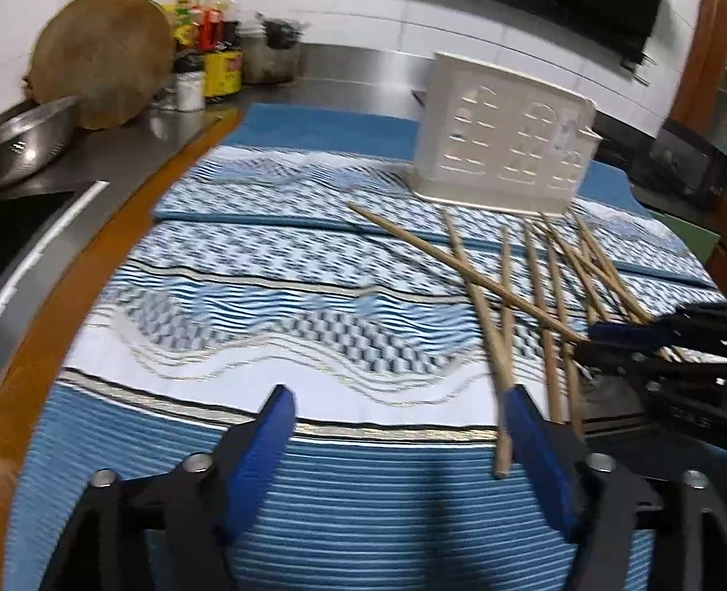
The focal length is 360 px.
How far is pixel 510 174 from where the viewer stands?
315 millimetres

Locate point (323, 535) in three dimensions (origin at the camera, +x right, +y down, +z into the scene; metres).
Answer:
(-0.019, 0.097, 0.122)

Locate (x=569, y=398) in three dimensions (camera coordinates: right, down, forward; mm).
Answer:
(121, 62, 180)

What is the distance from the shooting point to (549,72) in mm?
935

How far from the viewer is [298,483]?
0.452ft

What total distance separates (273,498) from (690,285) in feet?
1.598

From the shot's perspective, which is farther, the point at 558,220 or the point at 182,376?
the point at 558,220

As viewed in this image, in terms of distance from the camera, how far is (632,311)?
0.238 metres

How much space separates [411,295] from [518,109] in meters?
0.200

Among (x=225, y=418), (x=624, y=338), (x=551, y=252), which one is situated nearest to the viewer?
(x=225, y=418)

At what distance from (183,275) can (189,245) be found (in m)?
0.035

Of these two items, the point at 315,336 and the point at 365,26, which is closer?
the point at 315,336

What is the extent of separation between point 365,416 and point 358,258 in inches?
4.91

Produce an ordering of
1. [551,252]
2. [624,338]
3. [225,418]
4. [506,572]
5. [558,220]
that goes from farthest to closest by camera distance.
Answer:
1. [558,220]
2. [551,252]
3. [624,338]
4. [225,418]
5. [506,572]

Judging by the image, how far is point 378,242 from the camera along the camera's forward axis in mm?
273

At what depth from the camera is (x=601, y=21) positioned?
2.366 feet

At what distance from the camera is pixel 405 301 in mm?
230

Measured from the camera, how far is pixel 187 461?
0.240 feet

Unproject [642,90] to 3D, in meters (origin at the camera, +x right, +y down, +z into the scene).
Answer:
(1.076, -0.830, 0.911)

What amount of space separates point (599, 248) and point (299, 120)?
16.77 inches

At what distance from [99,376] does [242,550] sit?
12.1cm

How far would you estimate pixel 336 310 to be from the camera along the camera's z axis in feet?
0.707

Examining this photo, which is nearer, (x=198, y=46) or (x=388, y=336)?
(x=388, y=336)
